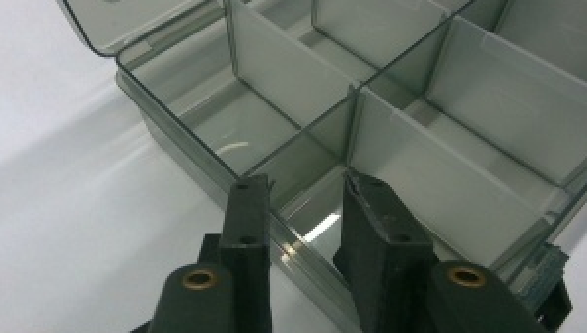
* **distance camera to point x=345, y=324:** 12.8 cm
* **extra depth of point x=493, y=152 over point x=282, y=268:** 2.9 cm
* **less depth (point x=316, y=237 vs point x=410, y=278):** point x=410, y=278
